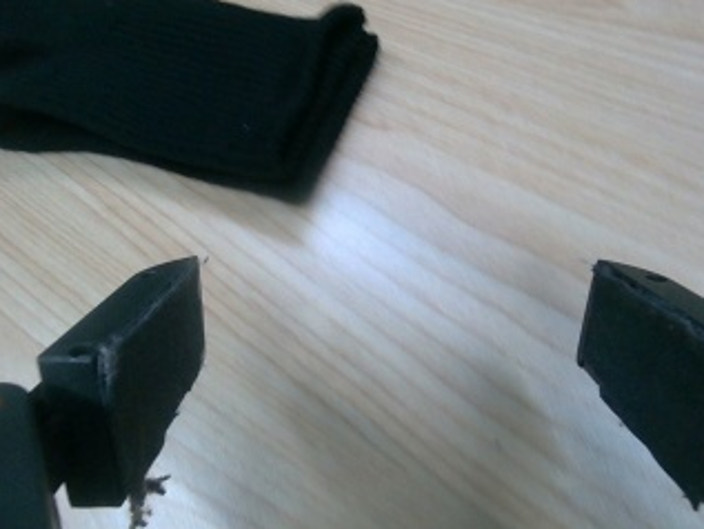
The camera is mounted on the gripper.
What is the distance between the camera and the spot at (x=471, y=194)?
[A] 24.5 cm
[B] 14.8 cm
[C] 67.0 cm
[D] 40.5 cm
[B] 14.8 cm
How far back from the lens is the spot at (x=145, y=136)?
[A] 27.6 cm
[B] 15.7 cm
[B] 15.7 cm
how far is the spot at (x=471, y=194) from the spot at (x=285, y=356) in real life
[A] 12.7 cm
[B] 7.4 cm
[B] 7.4 cm
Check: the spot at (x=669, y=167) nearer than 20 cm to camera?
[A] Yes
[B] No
[A] Yes
